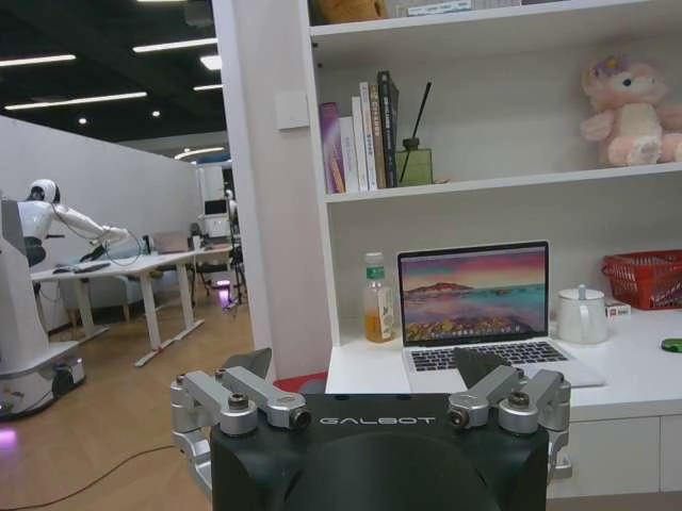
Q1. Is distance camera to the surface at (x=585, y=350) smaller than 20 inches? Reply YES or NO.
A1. NO

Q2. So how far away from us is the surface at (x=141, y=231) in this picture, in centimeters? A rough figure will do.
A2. Around 566 centimeters.

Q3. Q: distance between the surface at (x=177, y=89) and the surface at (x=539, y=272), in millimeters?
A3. My estimate is 6517 millimeters.

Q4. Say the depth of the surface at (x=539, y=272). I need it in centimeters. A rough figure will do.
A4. Maybe 84 centimeters.

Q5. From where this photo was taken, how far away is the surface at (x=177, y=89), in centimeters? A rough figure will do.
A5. The surface at (x=177, y=89) sits about 612 centimeters away.

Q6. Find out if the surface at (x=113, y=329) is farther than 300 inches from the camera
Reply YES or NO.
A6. NO

